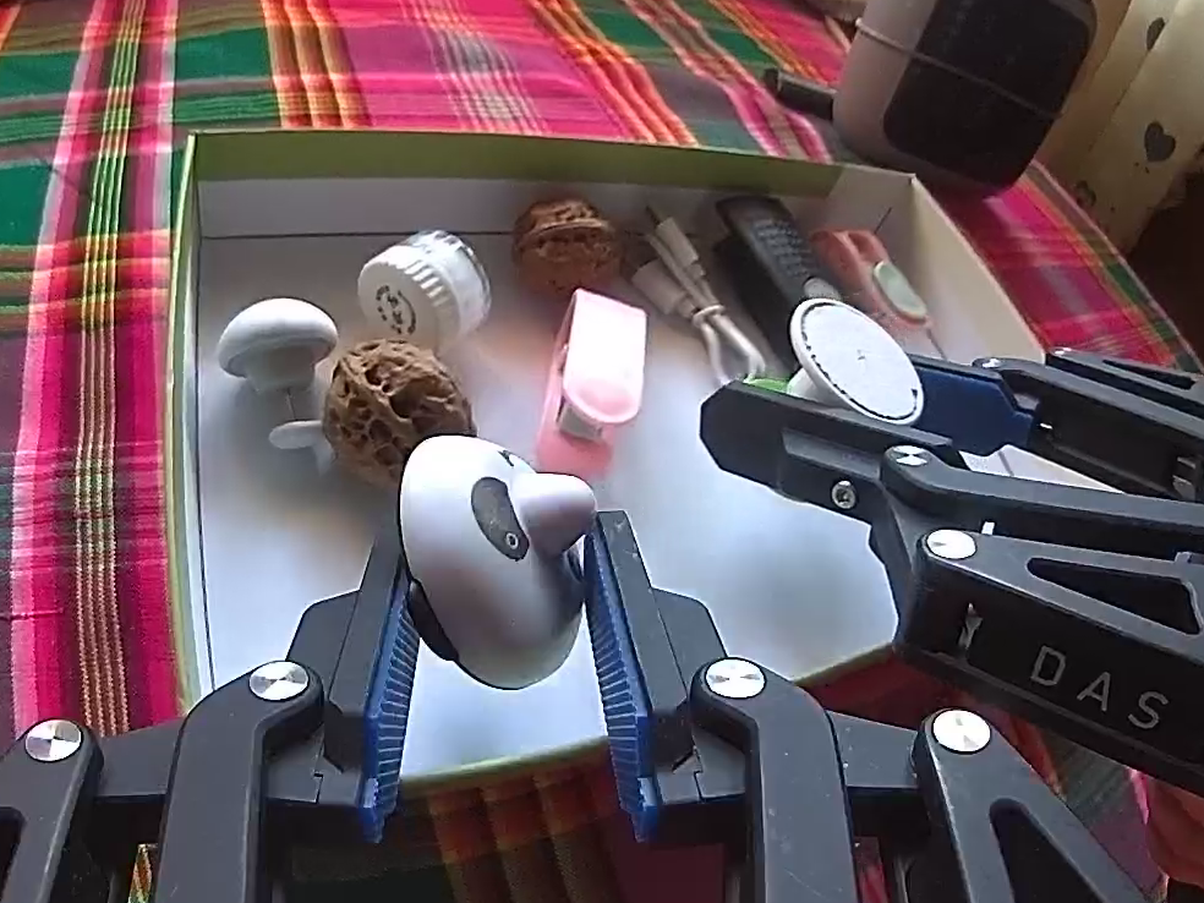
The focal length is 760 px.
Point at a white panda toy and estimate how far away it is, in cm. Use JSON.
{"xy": [490, 530], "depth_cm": 10.4}
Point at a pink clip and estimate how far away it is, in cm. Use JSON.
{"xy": [592, 398], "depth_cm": 15.4}
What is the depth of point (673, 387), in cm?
19.5
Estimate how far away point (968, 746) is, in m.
0.061
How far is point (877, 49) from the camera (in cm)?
28.0
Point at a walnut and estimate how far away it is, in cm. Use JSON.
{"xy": [394, 392], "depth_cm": 14.1}
